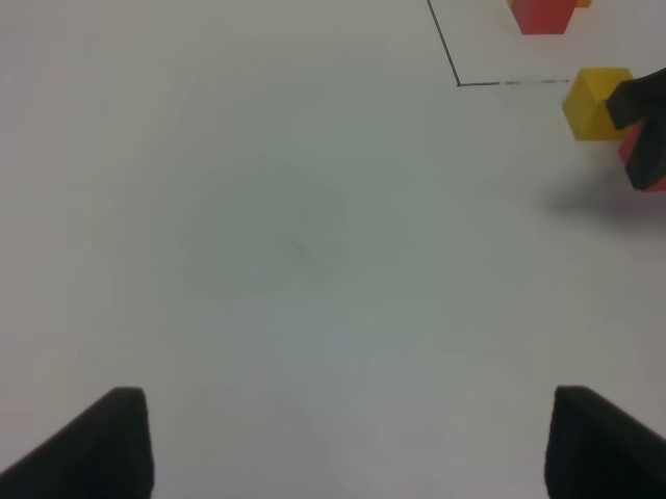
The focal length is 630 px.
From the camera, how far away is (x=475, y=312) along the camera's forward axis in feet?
1.340

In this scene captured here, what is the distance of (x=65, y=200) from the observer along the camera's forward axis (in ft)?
1.457

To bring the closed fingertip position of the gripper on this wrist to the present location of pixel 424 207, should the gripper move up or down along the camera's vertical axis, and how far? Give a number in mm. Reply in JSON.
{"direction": "up", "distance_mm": 63}

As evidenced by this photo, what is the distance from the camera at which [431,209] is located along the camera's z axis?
0.453m

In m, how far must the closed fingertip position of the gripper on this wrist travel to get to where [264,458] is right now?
0.247

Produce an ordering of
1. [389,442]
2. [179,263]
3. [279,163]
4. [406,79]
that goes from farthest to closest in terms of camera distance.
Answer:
[406,79] → [279,163] → [179,263] → [389,442]

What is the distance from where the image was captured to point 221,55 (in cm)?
53.8

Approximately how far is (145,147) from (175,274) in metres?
0.119

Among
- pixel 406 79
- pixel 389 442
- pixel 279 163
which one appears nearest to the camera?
pixel 389 442

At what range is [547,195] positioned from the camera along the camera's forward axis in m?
0.469

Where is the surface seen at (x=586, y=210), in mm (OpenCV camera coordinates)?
(180, -31, 463)

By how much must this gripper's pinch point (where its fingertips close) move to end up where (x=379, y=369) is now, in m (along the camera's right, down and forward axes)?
(0.021, 0.040, 0.259)

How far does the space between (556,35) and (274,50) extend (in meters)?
0.254

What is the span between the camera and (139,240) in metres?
0.426

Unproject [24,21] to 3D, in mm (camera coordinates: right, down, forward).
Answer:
(-270, -200, 546)

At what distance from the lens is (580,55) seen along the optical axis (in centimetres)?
56.1

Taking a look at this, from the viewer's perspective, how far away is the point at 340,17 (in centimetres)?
57.7

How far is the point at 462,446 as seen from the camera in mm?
362

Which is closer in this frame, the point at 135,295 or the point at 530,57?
the point at 135,295

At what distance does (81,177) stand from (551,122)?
0.364 m

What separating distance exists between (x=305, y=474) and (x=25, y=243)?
240 millimetres

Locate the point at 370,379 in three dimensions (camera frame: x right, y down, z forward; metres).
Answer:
(0.019, 0.076, 0.380)

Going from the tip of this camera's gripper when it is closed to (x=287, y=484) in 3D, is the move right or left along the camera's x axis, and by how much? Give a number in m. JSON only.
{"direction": "left", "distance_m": 0.031}

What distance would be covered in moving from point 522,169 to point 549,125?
2.28 inches

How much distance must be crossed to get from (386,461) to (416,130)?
259 millimetres

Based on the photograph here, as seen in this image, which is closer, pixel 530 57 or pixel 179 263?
pixel 179 263

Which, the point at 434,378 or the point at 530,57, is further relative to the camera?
the point at 530,57
